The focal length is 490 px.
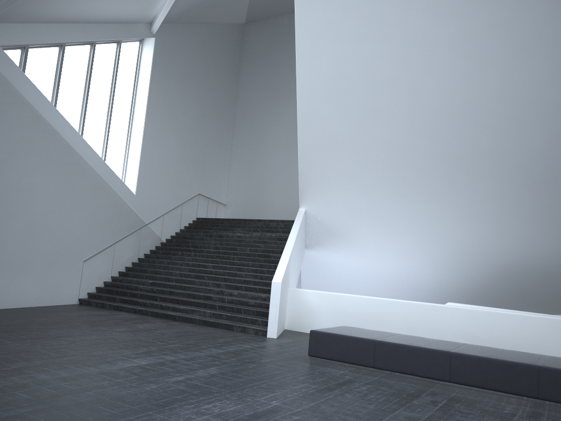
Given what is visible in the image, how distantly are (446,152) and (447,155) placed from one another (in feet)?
0.32

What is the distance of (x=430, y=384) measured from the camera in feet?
23.6

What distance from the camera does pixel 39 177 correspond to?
41.7 feet

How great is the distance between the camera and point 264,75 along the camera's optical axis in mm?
25459

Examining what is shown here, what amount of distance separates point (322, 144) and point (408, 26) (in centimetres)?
469

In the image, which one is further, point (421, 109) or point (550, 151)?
point (421, 109)

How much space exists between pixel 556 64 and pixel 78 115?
1280cm

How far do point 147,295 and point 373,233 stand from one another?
7.27 m

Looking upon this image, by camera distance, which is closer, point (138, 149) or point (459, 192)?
point (459, 192)

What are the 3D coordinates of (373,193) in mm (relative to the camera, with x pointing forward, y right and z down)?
(14430, 2774, -513)

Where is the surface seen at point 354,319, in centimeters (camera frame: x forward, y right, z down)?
(1188, 180, 266)

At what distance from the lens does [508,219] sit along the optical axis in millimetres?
12260

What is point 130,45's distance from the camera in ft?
57.1

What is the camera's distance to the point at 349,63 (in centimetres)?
1182

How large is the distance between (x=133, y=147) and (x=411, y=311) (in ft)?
37.1

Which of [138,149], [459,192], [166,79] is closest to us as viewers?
[459,192]

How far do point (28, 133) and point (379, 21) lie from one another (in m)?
8.97

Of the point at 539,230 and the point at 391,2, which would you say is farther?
the point at 539,230

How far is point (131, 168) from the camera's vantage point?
17.3 metres

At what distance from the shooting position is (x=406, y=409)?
584 cm

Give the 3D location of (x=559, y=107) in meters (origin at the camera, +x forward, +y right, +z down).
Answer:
(9.67, 5.56, -2.06)

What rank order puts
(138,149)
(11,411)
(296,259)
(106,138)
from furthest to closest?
(138,149) > (106,138) > (296,259) > (11,411)

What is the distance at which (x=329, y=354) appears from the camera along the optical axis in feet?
26.3
